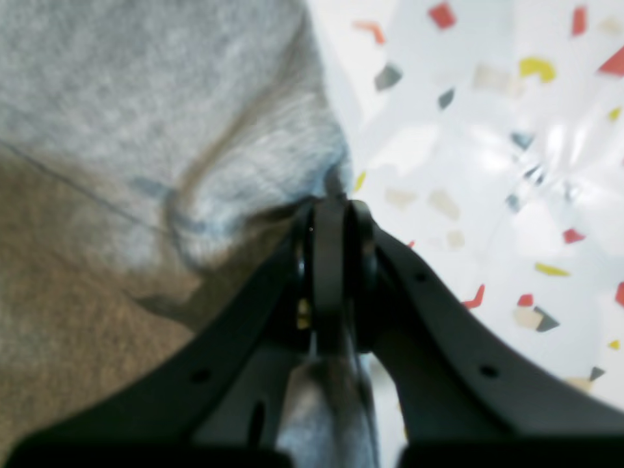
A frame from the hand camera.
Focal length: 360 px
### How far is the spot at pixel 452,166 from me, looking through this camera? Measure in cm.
It's about 12.4cm away.

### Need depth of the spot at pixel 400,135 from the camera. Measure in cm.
It's about 12.3cm away.

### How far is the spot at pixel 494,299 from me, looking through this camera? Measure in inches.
Approximately 5.2in.

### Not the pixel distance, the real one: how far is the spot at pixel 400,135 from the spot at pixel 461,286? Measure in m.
Around 0.061m, point to point.

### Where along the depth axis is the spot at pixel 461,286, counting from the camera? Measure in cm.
The spot at pixel 461,286 sits about 13.1cm away.

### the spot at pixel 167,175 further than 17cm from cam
No

